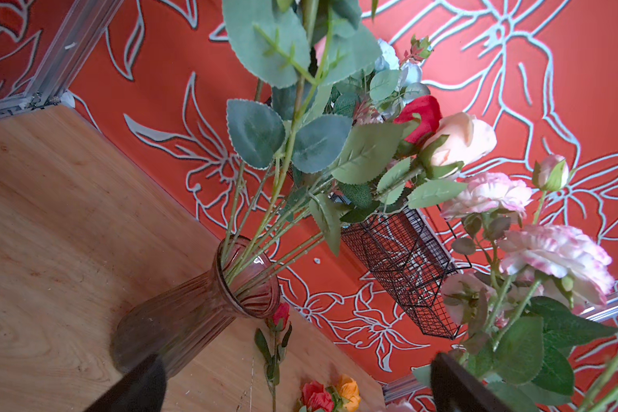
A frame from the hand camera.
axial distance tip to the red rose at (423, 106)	22.8 centimetres
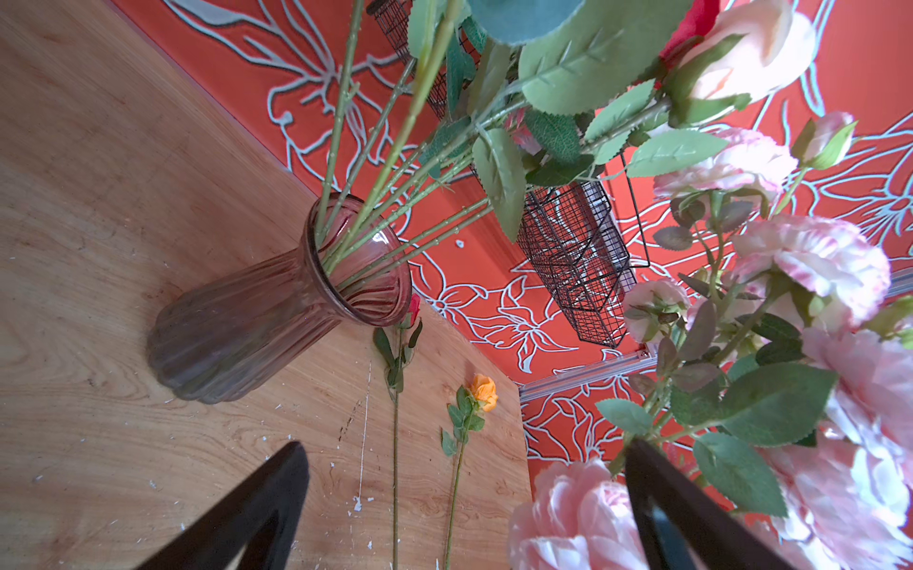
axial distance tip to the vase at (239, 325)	13.7 centimetres
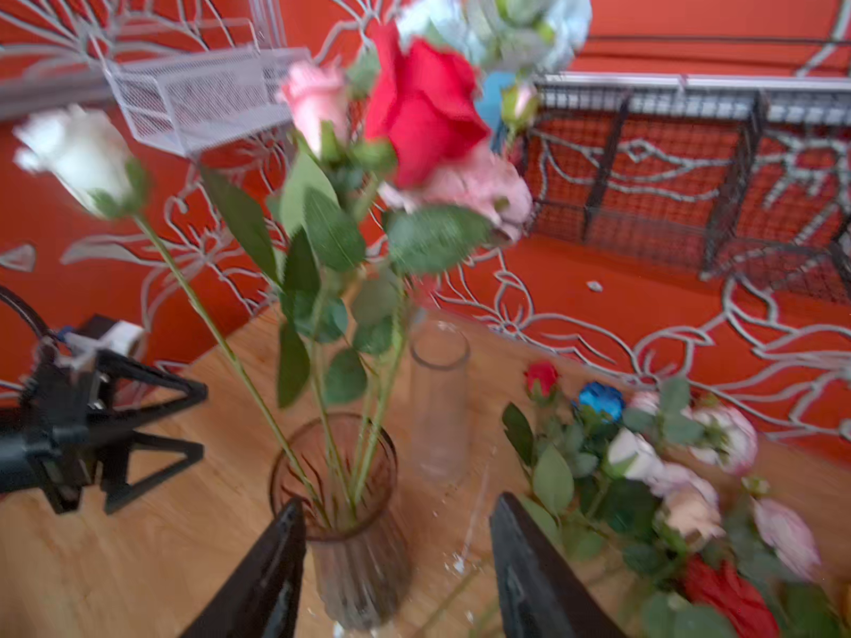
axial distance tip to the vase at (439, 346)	27.2 centimetres
